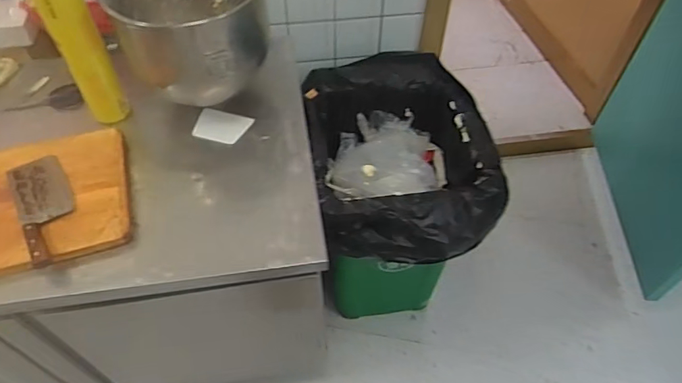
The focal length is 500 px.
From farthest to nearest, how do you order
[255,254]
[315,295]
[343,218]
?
[315,295]
[343,218]
[255,254]

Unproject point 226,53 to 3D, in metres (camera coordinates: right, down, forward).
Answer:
(-0.241, -0.291, 1.053)

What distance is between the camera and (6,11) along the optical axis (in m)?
1.336

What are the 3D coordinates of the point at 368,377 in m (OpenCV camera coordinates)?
(0.088, 0.585, 1.571)

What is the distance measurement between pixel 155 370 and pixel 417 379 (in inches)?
31.66

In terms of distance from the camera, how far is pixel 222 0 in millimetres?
1262

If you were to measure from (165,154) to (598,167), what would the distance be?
63.61 inches

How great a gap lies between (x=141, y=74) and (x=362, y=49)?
0.759 m

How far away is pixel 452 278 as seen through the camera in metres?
1.738

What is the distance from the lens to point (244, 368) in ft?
5.103

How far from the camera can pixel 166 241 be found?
1032 millimetres

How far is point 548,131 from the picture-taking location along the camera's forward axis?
215.5cm

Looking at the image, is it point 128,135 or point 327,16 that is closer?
point 128,135

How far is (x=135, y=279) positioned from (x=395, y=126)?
793mm

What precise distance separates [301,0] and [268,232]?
2.756ft

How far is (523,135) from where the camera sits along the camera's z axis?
7.162 feet

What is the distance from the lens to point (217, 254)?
983 millimetres

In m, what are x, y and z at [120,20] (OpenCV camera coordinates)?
(-0.449, -0.350, 1.018)

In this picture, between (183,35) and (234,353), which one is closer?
(183,35)

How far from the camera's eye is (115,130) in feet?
3.835

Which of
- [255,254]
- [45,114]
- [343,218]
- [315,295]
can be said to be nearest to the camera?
[255,254]

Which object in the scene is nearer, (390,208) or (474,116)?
(390,208)

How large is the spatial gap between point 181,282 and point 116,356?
2.379 ft
